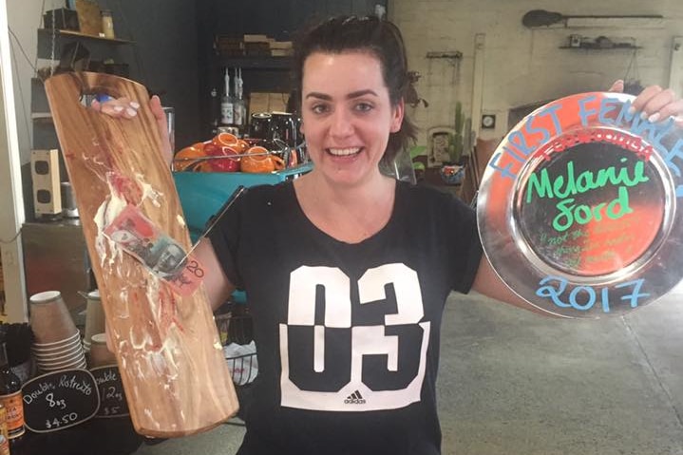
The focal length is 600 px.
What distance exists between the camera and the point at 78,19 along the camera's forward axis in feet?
10.6

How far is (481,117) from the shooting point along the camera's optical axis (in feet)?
21.9

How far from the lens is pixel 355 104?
0.99m

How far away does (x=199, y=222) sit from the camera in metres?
1.96

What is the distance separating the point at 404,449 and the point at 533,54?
20.3 feet

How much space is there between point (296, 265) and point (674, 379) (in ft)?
8.95

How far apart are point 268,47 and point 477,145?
3.72 meters

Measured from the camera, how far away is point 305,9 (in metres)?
5.00

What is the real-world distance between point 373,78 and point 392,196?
0.23 m

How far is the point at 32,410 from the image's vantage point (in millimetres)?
1443

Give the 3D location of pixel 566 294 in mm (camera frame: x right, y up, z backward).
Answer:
(352, -106, -944)

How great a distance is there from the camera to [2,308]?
10.0 ft

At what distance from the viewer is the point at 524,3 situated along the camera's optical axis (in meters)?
6.36

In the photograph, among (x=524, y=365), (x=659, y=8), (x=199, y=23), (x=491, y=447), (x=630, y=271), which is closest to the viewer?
(x=630, y=271)

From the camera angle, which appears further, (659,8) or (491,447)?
(659,8)

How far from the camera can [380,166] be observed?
4.06ft

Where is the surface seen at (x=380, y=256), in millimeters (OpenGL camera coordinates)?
(69, -52, -1066)

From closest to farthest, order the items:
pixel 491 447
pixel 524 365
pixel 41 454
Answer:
pixel 41 454, pixel 491 447, pixel 524 365

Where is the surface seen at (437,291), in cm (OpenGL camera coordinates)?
(17, -11, -109)

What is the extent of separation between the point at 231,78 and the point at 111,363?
3816 mm

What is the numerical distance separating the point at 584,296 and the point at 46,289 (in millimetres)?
2695

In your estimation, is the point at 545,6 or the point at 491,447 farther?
the point at 545,6
